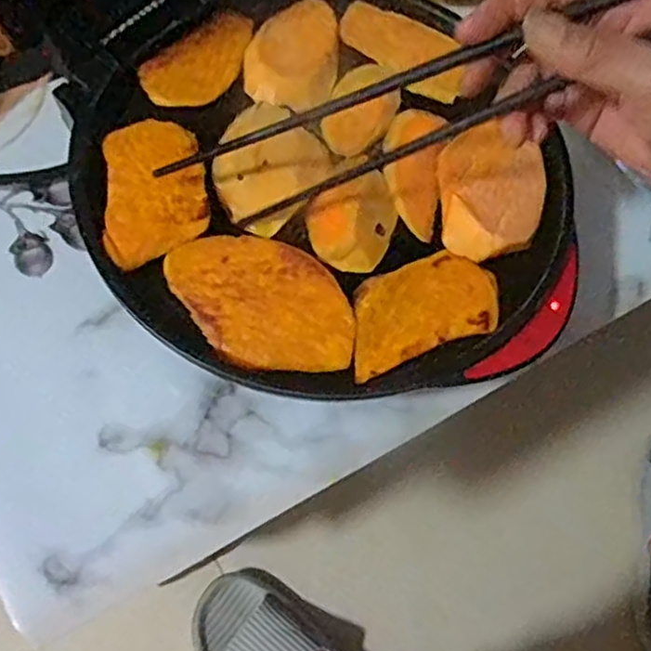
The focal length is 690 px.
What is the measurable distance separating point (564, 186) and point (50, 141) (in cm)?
32.1

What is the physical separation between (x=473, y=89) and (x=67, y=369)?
26.6cm

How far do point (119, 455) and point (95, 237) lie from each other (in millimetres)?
118

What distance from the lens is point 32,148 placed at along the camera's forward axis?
464mm

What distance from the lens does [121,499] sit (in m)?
0.374

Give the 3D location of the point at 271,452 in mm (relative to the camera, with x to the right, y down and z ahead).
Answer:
(-30, 73, 392)

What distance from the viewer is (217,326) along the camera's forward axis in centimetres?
36.5

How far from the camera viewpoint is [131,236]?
1.241 feet

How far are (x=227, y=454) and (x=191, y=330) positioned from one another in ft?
0.248

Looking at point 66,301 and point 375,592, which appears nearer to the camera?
point 66,301

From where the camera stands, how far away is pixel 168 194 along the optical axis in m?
0.392

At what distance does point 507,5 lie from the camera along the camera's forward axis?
0.304 meters

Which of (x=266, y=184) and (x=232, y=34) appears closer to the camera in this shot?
(x=266, y=184)

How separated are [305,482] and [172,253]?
0.144 m

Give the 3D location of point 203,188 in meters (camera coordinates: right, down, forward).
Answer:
(-0.067, -0.075, 0.397)

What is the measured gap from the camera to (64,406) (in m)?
0.397

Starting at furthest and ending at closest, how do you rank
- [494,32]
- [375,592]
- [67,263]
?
[375,592], [67,263], [494,32]

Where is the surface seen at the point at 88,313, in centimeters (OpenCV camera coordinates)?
(-14.0, -0.6, 42.4)

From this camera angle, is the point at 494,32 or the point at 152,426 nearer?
the point at 494,32

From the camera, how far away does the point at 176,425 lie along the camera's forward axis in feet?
1.289

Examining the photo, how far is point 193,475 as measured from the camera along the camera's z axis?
382 mm

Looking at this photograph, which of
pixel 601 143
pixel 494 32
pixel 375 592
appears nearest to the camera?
pixel 494 32

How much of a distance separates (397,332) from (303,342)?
0.052 m
